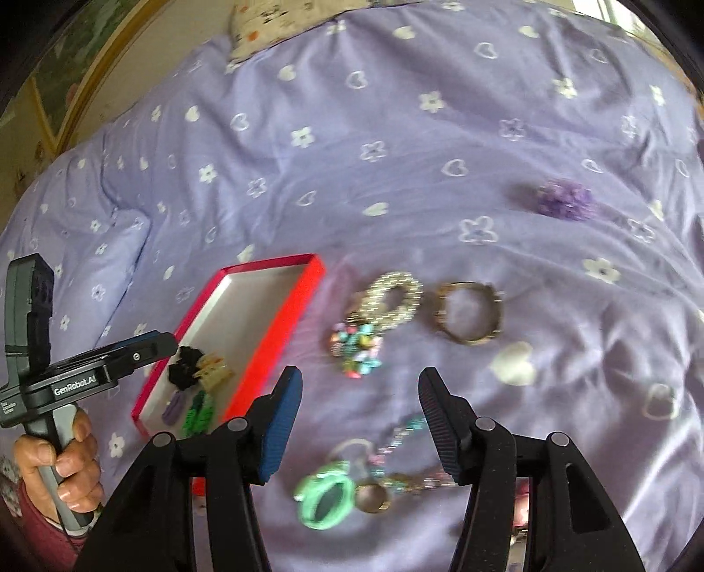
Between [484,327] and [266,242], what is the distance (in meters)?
0.360

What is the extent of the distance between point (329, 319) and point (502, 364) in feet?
0.554

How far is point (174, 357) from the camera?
0.327m

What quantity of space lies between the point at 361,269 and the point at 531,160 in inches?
12.35

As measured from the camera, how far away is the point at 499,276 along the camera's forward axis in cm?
22.3

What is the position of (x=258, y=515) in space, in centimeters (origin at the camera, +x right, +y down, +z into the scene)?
(-7.7, 16.5, 15.1)

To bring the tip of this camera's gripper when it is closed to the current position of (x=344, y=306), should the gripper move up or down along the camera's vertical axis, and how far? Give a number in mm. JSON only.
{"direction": "up", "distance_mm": 32}

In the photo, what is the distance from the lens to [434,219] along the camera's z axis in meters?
0.301

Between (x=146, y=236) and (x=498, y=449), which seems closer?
(x=498, y=449)

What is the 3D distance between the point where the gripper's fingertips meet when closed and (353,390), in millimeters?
89

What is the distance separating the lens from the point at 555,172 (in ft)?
0.926

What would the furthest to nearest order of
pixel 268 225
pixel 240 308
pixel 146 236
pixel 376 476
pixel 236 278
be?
pixel 146 236
pixel 268 225
pixel 236 278
pixel 240 308
pixel 376 476

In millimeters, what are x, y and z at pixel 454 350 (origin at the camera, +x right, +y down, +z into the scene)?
(76, 38, 201)

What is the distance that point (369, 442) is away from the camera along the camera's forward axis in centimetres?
17.7

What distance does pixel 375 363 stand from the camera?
219mm

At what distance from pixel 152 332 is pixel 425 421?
0.214m

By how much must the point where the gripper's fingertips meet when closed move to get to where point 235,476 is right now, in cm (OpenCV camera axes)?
(-3.2, 0.7, -7.7)

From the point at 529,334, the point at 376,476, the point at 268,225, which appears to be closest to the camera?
the point at 376,476

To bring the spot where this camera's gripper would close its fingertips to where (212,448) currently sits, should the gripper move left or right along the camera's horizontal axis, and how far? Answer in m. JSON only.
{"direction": "left", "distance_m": 0.042}

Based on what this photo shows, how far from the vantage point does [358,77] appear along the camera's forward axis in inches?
14.32

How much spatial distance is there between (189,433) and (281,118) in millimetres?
526

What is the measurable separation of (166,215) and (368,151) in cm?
56.5

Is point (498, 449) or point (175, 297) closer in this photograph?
point (498, 449)

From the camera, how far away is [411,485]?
145 millimetres

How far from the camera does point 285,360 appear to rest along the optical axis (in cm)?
25.5

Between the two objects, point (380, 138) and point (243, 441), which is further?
point (380, 138)

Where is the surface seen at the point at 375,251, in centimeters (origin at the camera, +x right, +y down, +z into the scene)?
(2.0, -5.8, 30.2)
